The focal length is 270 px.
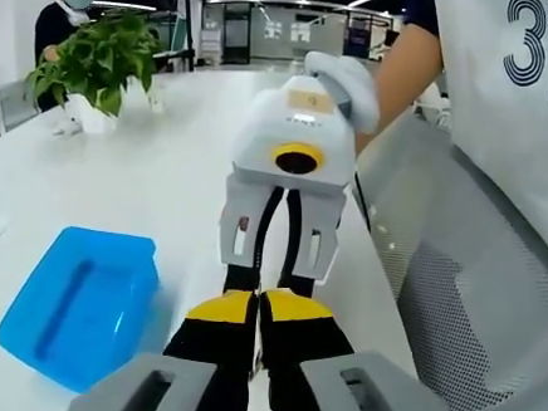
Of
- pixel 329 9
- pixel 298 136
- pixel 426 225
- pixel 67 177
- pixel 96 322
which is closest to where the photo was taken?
pixel 298 136

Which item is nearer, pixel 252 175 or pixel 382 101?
pixel 252 175

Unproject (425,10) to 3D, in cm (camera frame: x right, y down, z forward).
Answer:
(20.3, -23.7, 22.7)

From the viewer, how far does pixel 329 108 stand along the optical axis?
0.14 metres

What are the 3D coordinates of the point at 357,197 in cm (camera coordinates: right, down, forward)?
(13.7, -1.0, 41.9)

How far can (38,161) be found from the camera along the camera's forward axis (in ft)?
1.47

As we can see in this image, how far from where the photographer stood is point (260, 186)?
0.18 m

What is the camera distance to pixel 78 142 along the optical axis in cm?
54.6

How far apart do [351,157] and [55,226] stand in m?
0.40

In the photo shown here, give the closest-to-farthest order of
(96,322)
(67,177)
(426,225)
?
(96,322) → (426,225) → (67,177)

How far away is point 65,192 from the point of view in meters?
0.37

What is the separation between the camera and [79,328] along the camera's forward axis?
190mm

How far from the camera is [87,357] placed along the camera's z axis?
0.17 metres

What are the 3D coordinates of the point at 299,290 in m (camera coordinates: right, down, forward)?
(0.017, 0.056, 0.166)

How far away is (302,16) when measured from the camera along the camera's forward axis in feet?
15.33

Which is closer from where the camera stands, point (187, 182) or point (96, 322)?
point (96, 322)

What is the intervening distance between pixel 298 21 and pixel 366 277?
603.0cm

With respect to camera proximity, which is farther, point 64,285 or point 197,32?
point 197,32

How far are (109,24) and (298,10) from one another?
566.4cm

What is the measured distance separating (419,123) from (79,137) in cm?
79.5

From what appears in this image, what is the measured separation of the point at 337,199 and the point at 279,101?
82 millimetres

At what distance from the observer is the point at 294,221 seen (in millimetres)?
187

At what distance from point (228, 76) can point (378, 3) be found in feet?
17.75
